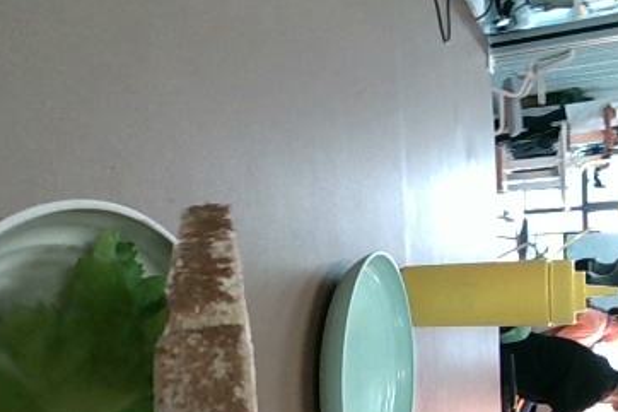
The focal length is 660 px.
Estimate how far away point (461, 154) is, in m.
1.086
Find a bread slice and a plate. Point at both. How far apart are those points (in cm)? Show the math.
Bread slice: pixel (207, 385), depth: about 13.1 cm
Plate: pixel (16, 264), depth: about 21.4 cm
Offset in the image plane: about 7.5 cm
Depth offset = 21.4 - 13.1 = 8.3 cm
Distance = sqrt(offset in the image plane^2 + depth offset^2) = sqrt(7.5^2 + 8.3^2) = 11.2 cm
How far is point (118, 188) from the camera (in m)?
0.280
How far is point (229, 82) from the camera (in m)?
0.369
